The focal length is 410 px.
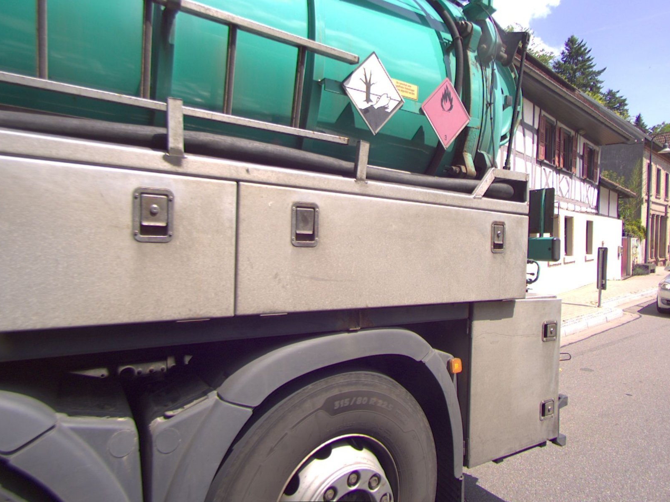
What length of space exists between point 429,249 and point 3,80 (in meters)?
1.52

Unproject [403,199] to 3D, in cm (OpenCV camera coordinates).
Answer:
(26, -19, 158)

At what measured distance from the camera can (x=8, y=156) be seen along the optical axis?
109 centimetres

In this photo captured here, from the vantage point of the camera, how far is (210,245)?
54.6 inches

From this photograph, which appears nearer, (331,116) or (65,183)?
(65,183)

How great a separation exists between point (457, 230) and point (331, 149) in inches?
27.2

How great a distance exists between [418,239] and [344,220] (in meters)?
0.42

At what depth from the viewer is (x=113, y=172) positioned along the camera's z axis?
123cm

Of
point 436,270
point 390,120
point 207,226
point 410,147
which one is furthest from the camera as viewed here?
point 410,147

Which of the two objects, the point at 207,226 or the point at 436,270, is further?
the point at 436,270

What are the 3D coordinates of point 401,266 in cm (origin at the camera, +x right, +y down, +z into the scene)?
(26, 6, 158)

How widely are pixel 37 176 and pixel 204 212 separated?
46cm

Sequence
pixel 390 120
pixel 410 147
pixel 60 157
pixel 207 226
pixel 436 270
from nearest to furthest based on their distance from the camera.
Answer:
1. pixel 60 157
2. pixel 207 226
3. pixel 436 270
4. pixel 390 120
5. pixel 410 147

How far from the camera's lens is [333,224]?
1.30m

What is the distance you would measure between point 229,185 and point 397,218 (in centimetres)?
64

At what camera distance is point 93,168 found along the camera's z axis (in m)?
1.23

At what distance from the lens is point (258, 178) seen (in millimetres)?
1485

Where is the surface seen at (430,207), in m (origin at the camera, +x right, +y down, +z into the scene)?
(0.37, -0.16, 1.61)

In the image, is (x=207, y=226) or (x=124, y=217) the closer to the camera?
(x=124, y=217)

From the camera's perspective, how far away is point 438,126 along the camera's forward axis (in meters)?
2.22

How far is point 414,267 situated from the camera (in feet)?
5.19

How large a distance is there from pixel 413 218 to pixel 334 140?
0.45 meters

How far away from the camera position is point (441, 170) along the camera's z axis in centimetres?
233
